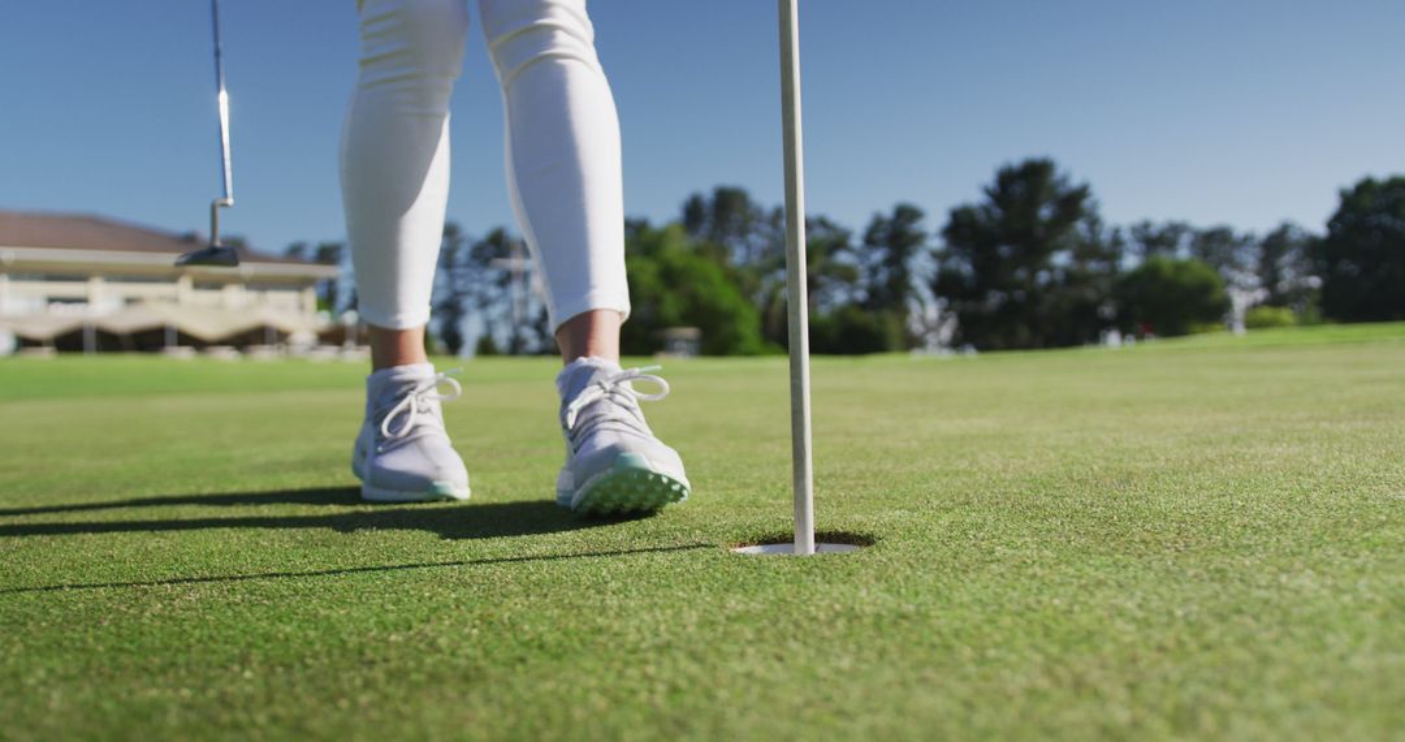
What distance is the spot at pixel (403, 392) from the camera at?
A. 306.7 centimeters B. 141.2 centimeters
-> B
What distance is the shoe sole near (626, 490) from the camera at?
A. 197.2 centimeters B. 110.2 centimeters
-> B
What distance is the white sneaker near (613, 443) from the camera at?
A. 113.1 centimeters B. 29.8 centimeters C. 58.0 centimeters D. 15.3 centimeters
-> A
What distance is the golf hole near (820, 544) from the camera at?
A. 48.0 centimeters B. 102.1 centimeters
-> B
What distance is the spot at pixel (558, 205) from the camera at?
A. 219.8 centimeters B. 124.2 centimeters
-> B
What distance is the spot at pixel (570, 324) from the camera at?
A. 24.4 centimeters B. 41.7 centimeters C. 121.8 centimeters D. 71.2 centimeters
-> C
